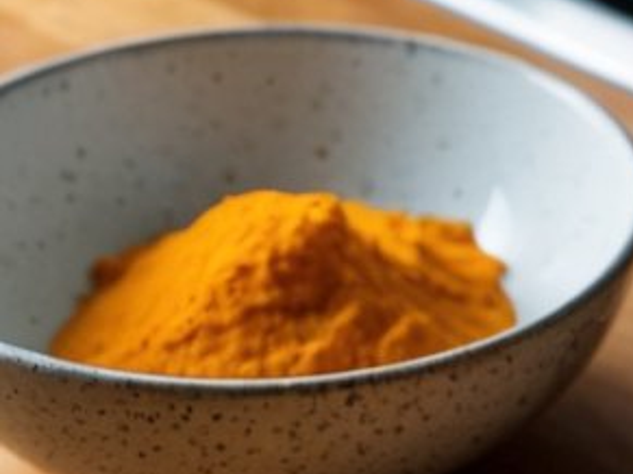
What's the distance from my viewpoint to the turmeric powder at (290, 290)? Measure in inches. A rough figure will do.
approx. 38 inches
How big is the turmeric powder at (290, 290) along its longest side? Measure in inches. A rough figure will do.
approx. 3 inches
